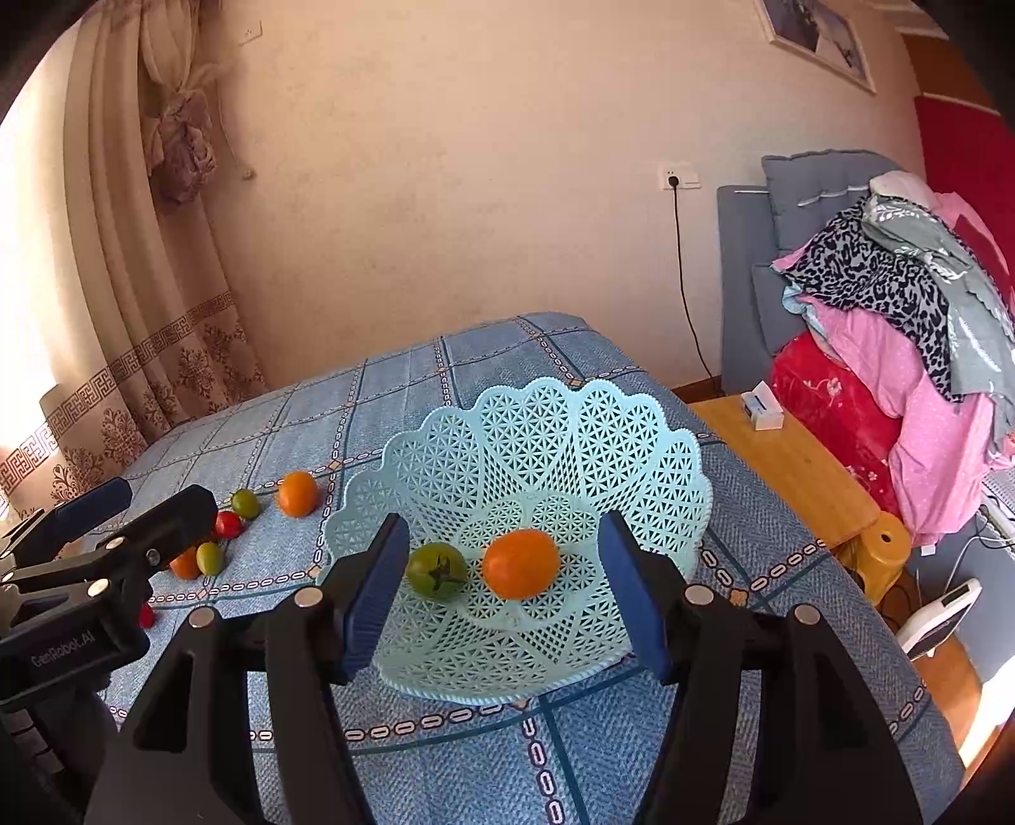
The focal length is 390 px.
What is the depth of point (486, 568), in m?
0.195
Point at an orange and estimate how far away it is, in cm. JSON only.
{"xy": [523, 560], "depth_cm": 19.0}
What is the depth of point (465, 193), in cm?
102.5
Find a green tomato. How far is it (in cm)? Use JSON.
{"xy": [438, 571], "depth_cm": 20.0}
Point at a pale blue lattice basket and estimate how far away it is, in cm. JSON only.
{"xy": [547, 456], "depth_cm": 27.5}
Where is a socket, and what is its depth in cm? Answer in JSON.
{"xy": [667, 167], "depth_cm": 105.6}
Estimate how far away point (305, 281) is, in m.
1.054
